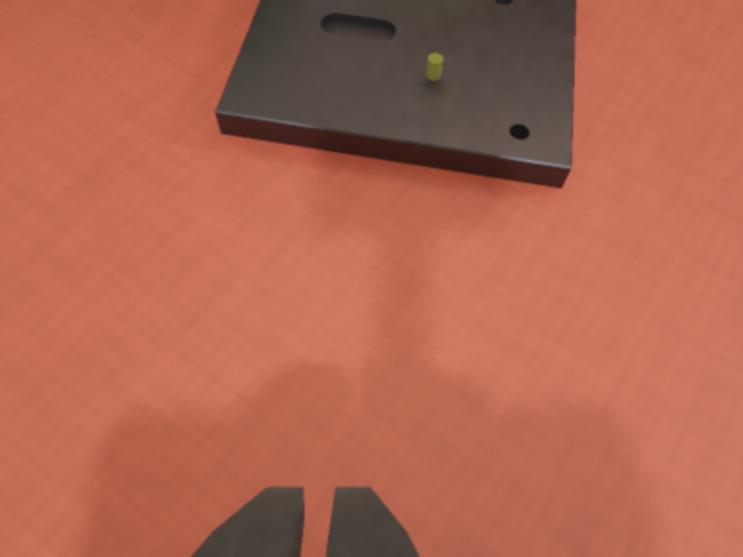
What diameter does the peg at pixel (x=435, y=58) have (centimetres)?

roughly 0.5 centimeters

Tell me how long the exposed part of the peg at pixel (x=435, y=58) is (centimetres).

roughly 0.7 centimeters

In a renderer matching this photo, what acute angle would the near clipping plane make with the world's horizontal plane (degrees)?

roughly 28 deg

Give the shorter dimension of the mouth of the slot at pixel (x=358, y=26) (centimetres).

roughly 1.2 centimeters

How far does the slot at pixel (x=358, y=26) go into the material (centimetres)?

roughly 0.3 centimeters

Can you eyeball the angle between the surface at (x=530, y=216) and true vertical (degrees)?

roughly 90 deg

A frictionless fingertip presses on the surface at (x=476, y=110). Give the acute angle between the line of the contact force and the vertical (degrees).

roughly 0 deg

